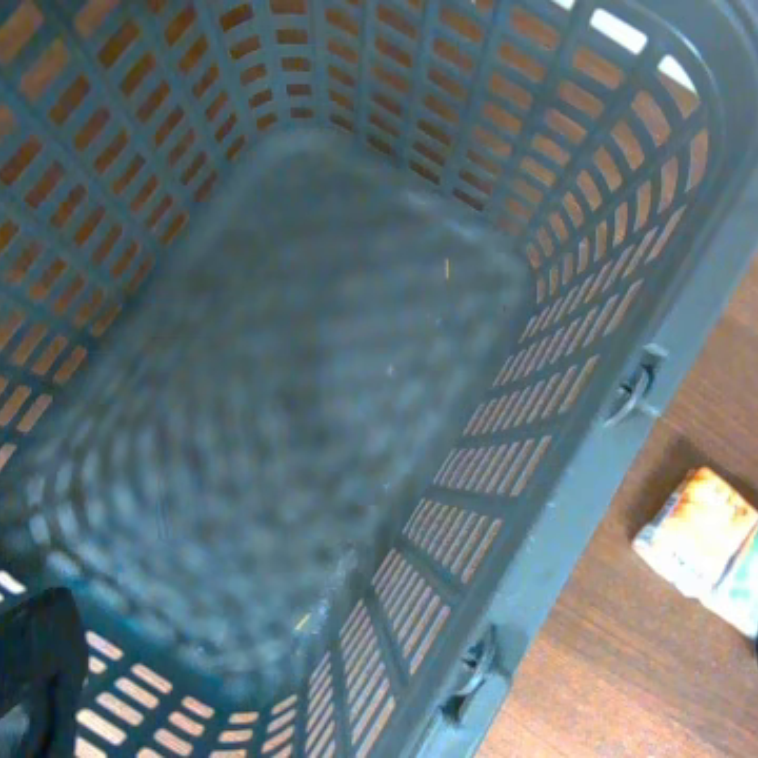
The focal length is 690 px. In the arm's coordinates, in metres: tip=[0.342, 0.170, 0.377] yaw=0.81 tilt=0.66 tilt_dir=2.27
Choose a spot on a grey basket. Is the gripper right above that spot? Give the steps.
Grey basket: at (57, 314)
Going straight down, the gripper lands at: (381, 541)
Offset right in the picture ~ -0.193 m
Offset up in the picture ~ 0.130 m
Picture right, in the arm's axes = (cos(yaw), sin(yaw)) = (cos(0.81), sin(0.81)) = (0.689, 0.724)
Picture up, in the arm's axes = (-sin(yaw), cos(yaw)) = (-0.724, 0.689)
Move = offset right * picture right + offset up * picture up = -0.193 * (0.689, 0.724) + 0.130 * (-0.724, 0.689) = (-0.227, -0.050) m
Target = tip + move = (0.342, 0.170) + (-0.227, -0.050) = (0.115, 0.120) m
Length of the move = sqrt((-0.227)**2 + (-0.050)**2) = 0.232 m
Lined up (within 0.02 m)? 0.232 >= 0.02, so no
